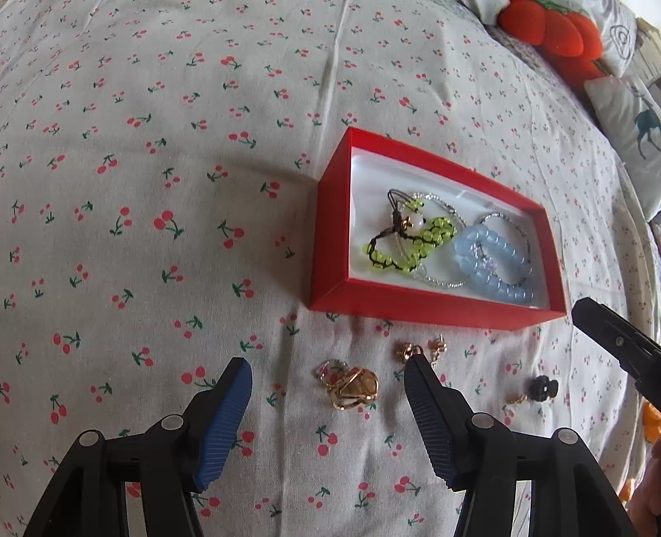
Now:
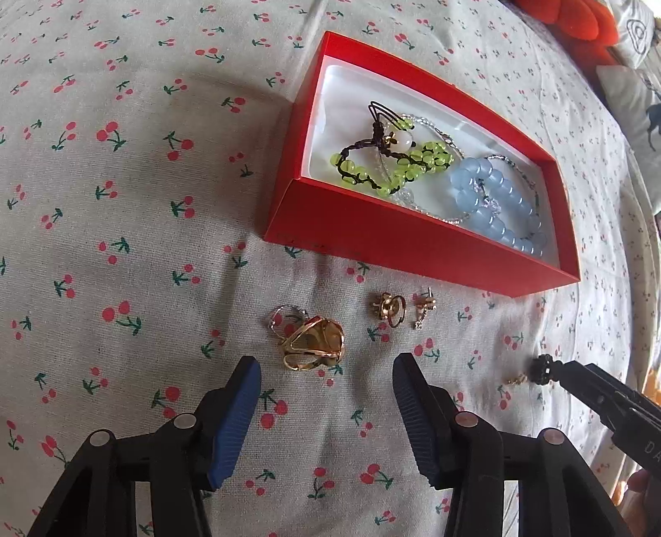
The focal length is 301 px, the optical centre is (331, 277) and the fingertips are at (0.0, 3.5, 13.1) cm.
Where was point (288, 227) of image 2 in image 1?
[332, 303]
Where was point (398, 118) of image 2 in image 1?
[411, 199]
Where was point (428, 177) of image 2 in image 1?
[437, 249]
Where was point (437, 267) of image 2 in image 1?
[446, 318]
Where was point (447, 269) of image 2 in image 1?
[454, 319]
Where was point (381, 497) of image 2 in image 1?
[411, 502]
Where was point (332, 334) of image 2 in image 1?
[366, 379]
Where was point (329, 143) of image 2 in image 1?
[359, 230]
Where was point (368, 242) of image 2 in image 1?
[393, 308]
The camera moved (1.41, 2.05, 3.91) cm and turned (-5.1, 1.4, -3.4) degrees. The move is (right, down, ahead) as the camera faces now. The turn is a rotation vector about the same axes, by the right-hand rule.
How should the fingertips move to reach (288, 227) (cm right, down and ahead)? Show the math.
In image 1: (332, 303)
Lens distortion: small
Without the rotation = (332, 303) rotated by (5.1, -1.4, 3.4) degrees = (324, 276)
Shift in y = 276 − 227 = 49 px
Pixels from centre = 276 − 277 = -1 px
Depth = (focal length × move down − pixels from centre × move ahead) / shift = (301 × 2.05 − (-1) × 3.91) / 49 = (617.05 − (-3.91)) / 49 = 620.96 / 49 = 12.7 cm
Right of the camera = (x − centre x) × depth / focal length = (288 − 331) × 12.7 / 301 = -1.8 cm
Down from the camera = (y − centre y) × depth / focal length = (227 − 277) × 12.7 / 301 = -2.1 cm
From the fingertips = (right, down, depth) − fingertips = (-1.8, -2.1, 12.7) − (0.0, 3.5, 13.1) = (-1.8, -5.6, -0.4) cm
Between the fingers? no
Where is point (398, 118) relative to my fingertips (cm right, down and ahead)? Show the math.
In image 1: (411, 199)
Lens distortion: too large to triangulate
Depth by eye ≈ 13.6 cm
Right of the camera ≈ 3.5 cm
Down from the camera ≈ -8.2 cm
From the fingertips = (right, down, depth) − fingertips = (3.5, -8.2, 13.6) − (0.0, 3.5, 13.1) = (3.5, -11.7, 0.5) cm
Between the fingers? no
